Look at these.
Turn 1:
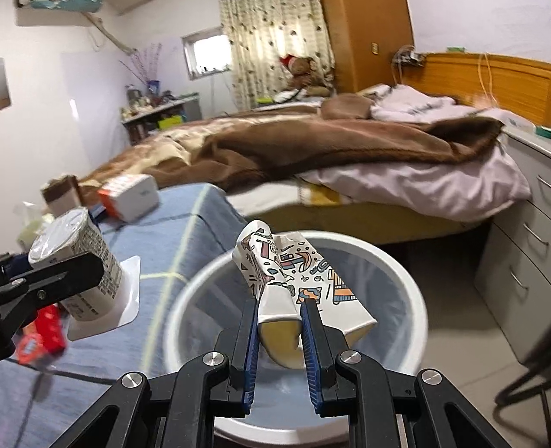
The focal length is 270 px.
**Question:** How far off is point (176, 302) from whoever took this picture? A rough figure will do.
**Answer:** ~255 mm

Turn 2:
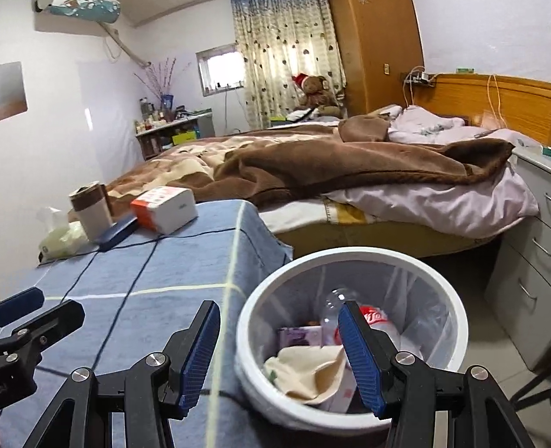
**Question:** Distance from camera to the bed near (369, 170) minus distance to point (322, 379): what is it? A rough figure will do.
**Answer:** ~464 mm

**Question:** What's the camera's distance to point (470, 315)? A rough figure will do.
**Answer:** ~704 mm

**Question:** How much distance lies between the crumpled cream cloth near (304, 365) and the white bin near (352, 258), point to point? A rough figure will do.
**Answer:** ~157 mm

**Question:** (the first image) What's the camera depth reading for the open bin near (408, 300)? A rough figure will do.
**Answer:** ~210 mm

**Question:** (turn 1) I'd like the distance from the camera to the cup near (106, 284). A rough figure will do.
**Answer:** ~121 mm

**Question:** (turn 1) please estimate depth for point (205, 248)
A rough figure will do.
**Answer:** ~401 mm

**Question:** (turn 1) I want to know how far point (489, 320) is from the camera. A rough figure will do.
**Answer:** ~609 mm

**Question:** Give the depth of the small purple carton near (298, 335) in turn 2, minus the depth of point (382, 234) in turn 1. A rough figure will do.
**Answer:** -377 mm

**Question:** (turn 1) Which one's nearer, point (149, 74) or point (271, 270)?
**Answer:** Point (271, 270)

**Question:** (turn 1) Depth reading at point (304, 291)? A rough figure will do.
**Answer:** ~133 mm

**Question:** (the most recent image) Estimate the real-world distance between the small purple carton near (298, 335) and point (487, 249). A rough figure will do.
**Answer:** ~906 mm

